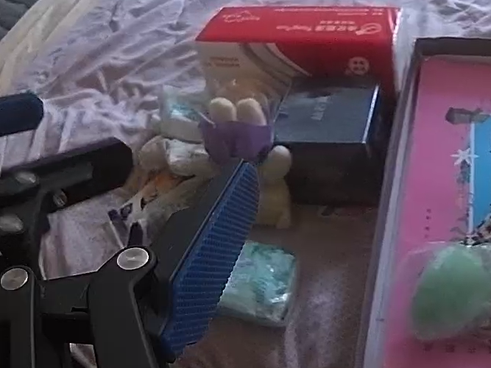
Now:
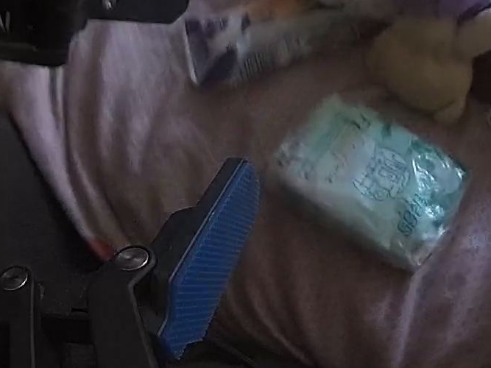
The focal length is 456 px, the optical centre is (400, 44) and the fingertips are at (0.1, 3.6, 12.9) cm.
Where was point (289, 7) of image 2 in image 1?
[166, 184]
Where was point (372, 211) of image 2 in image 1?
[237, 295]
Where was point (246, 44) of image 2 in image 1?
[145, 218]
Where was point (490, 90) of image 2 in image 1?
[313, 196]
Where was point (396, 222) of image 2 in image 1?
[254, 297]
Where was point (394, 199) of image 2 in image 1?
[248, 284]
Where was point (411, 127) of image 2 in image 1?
[255, 238]
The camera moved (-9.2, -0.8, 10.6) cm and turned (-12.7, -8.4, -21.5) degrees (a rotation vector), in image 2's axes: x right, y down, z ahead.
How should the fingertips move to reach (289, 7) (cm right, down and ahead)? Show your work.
Match in image 1: (166, 184)
Lens distortion: too large to triangulate
Depth ≈ 24.7 cm
Right of the camera = (x − centre x) × depth ÷ focal length = (289 − 400) × 24.7 ÷ 456 = -6.0 cm
Down from the camera = (y − centre y) × depth ÷ focal length = (7 − 44) × 24.7 ÷ 456 = -2.0 cm
Offset = (right, down, depth) − fingertips = (-6.0, -2.0, 24.7) − (0.1, 3.6, 12.9) = (-6.1, -5.6, 11.8) cm
Between the fingers? no
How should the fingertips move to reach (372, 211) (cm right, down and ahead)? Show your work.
Match in image 1: (237, 295)
Lens distortion: too large to triangulate
Depth ≈ 17.3 cm
Right of the camera ≈ -1.1 cm
Down from the camera ≈ 6.7 cm
Offset = (right, down, depth) − fingertips = (-1.1, 6.7, 17.3) − (0.1, 3.6, 12.9) = (-1.2, 3.1, 4.4) cm
Between the fingers? no
